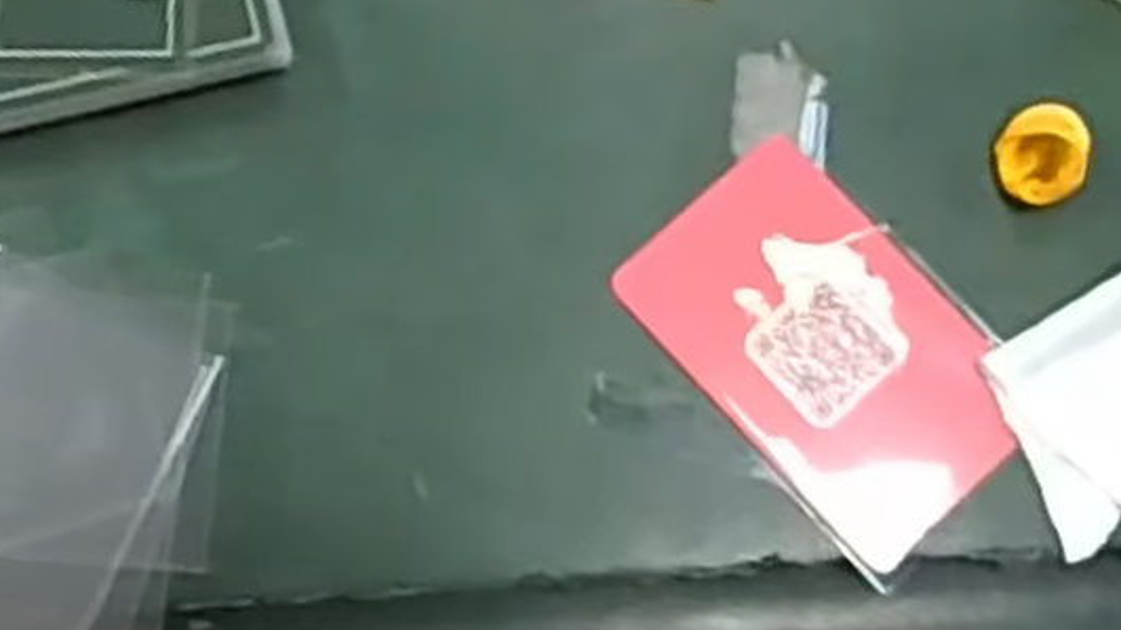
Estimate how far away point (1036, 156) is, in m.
0.318
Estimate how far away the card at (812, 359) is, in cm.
32.3
